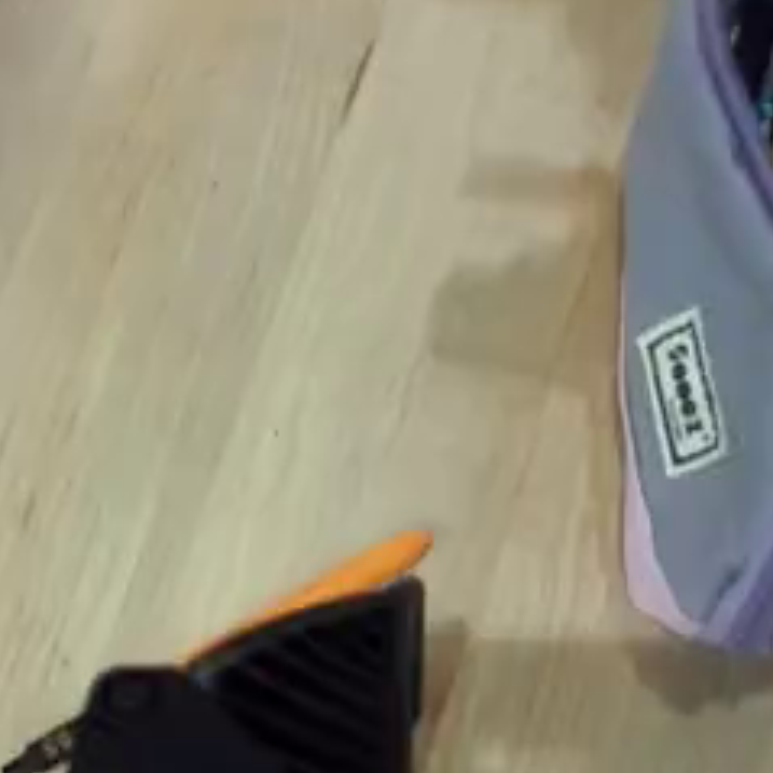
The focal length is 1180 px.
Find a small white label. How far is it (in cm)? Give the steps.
Location: (674, 337)
Edge pixels: (666, 319), (698, 467)
Apparent span = √((698 - 666)² + (467 - 319)²) = 151 px
Actual span ≈ 4.0 cm
Distance from the camera = focal length × actual span / apparent span = 1180 × 4.0 / 151 = 31.3 cm
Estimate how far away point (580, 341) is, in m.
0.36
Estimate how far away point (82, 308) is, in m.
0.39
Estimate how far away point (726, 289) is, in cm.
28.2
